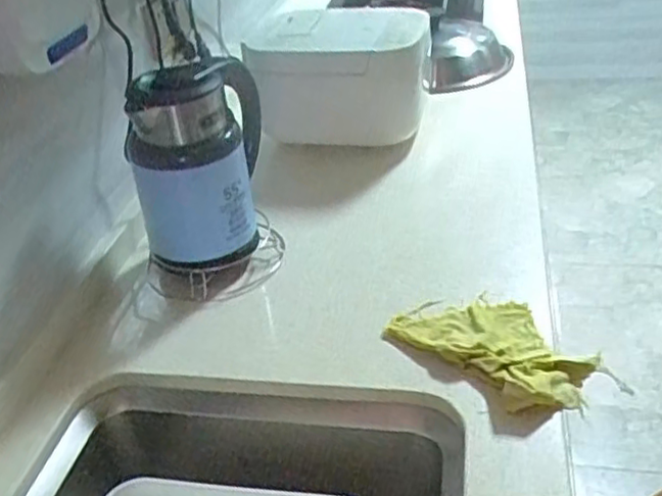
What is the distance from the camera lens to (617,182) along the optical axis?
8.482ft

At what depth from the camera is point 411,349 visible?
31.34 inches

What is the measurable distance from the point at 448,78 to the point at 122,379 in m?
0.934

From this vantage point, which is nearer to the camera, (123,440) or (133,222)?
(123,440)

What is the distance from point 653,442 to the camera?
1.665 metres

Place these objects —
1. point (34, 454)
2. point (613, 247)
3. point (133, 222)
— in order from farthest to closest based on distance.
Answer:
point (613, 247) > point (133, 222) > point (34, 454)

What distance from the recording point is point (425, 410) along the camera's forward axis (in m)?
0.753

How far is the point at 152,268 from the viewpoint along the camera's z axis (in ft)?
3.137

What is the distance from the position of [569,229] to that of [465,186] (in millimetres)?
1481

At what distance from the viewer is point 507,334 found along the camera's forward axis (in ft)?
2.619

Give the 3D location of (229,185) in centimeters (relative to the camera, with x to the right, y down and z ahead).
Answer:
(-13.0, -8.1, 88.8)

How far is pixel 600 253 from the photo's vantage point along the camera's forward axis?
2.312m

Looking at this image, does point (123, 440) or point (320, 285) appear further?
point (320, 285)

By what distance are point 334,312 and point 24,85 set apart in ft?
1.440

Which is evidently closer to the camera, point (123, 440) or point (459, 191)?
point (123, 440)

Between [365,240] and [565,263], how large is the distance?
1.448 meters

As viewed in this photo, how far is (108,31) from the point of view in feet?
3.125

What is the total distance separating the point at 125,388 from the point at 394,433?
1.038ft

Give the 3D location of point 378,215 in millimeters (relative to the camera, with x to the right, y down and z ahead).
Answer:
(68, -46, 995)

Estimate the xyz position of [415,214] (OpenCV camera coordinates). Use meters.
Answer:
(0.123, -0.049, 1.014)

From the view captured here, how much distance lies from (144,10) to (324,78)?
0.297m

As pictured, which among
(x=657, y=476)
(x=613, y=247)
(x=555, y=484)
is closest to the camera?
(x=555, y=484)

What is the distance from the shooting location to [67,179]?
940 mm
